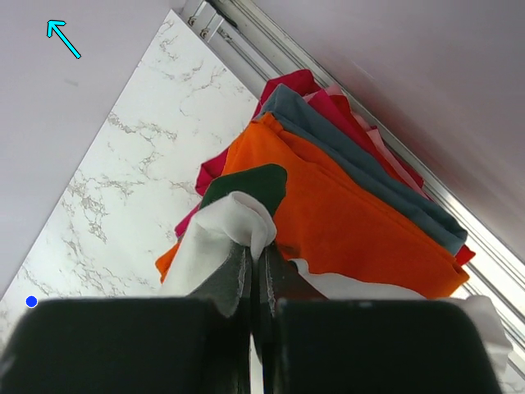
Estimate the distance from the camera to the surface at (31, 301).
687 mm
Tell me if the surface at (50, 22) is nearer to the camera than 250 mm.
nope
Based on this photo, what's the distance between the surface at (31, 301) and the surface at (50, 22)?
592 mm
